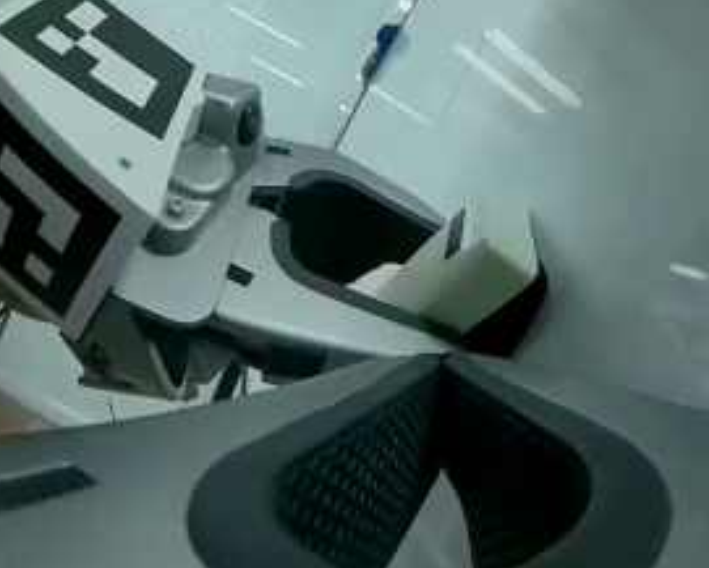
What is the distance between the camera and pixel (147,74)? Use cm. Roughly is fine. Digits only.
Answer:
10
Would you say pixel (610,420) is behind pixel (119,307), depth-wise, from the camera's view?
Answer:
No
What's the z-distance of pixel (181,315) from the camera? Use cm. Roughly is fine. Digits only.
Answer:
10
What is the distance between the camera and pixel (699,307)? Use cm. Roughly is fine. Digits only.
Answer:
8
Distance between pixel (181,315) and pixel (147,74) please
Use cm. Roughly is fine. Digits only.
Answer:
6
